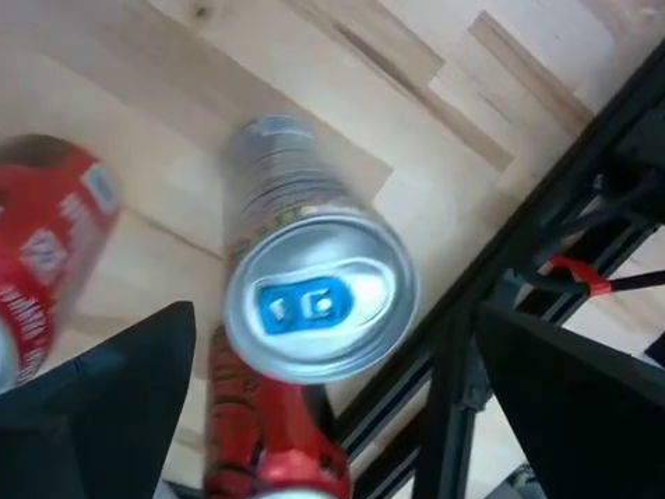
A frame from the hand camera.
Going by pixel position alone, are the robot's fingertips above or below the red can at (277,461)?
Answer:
above
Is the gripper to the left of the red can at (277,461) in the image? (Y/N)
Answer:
N
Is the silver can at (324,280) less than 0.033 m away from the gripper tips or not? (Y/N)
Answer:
Y
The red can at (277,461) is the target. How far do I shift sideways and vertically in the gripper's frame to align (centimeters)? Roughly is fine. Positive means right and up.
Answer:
(-2, -9)
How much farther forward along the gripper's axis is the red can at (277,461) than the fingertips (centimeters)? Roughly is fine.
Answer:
4
